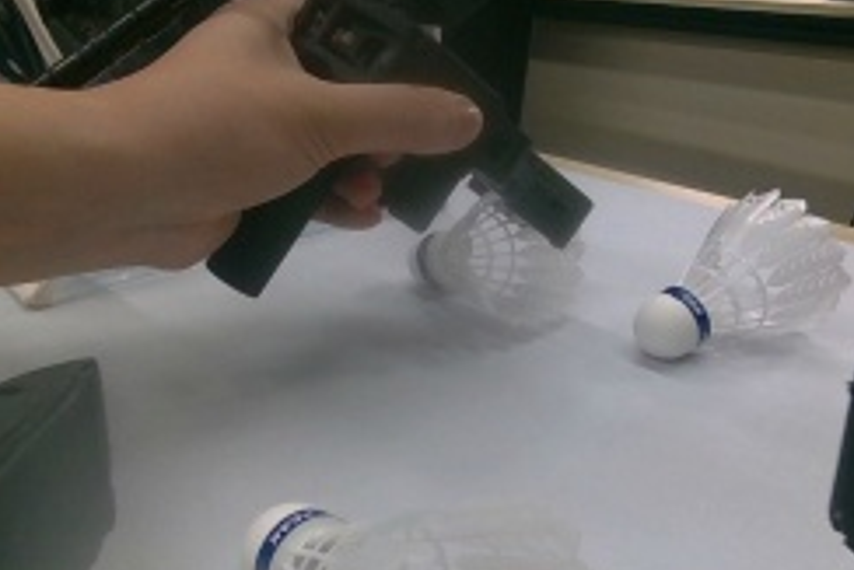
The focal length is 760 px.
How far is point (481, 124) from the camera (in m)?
0.256
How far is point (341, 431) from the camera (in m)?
0.254
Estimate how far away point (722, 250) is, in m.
0.304
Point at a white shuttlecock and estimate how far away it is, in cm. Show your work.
Location: (764, 281)
Edge pixels: (720, 218), (748, 330)
Apparent size = sqrt((748 - 720)^2 + (330 - 218)^2) = 115 px
Physical size: about 4.8 cm
Depth = focal length * physical size / apparent size = 760 * 4.8 / 115 = 31.7 cm
